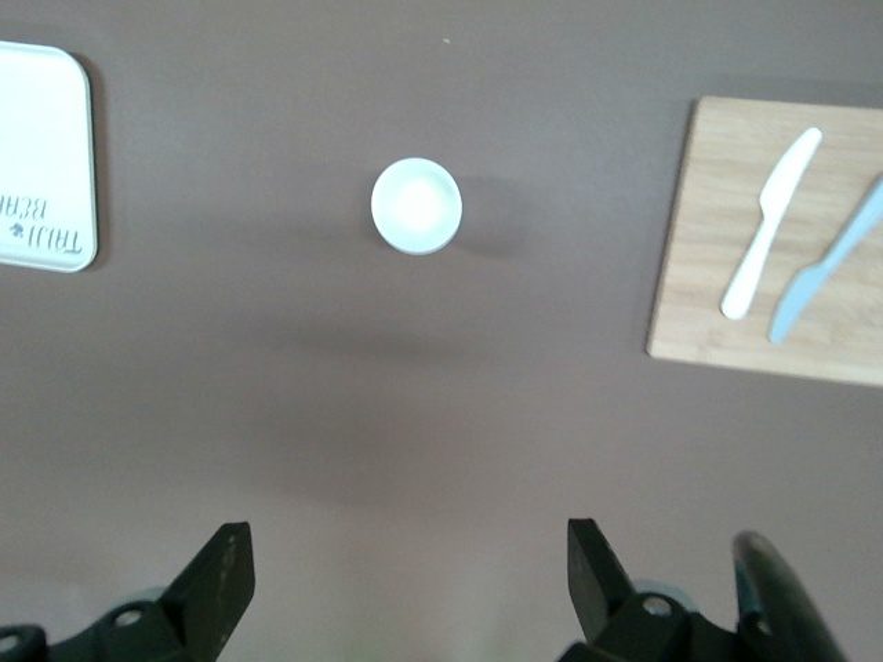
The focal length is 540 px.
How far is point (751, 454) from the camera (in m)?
0.54
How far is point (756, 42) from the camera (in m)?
0.46
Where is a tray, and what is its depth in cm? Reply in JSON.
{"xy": [43, 160], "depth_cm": 55.0}
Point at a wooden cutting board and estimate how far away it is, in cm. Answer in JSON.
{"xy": [705, 275], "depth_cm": 49.7}
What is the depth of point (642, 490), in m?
0.56
